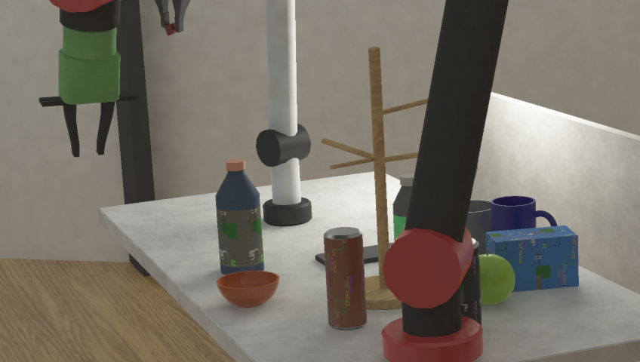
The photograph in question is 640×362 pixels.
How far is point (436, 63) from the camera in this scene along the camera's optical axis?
1.841m

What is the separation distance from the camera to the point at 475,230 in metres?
2.349

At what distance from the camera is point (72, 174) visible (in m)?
5.507

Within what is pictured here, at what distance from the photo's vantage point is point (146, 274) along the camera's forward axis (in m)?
5.320

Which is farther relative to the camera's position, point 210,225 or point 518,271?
point 210,225

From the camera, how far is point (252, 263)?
7.694 ft

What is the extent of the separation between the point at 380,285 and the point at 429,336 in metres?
0.296

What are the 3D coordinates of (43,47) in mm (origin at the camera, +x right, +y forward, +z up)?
(-992, 5425, 478)

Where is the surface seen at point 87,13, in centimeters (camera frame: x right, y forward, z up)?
(-28.9, 188.3, 20.8)

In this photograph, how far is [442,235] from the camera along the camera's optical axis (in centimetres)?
186.5

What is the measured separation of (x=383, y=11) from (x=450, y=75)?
3242 mm

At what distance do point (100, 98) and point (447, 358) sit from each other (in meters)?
0.554

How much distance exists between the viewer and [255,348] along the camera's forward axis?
2003 millimetres

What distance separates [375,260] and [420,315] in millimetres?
483

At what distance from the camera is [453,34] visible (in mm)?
1812

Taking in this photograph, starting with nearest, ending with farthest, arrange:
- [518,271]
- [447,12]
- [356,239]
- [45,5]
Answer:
[447,12], [356,239], [518,271], [45,5]

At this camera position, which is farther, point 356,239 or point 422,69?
point 422,69
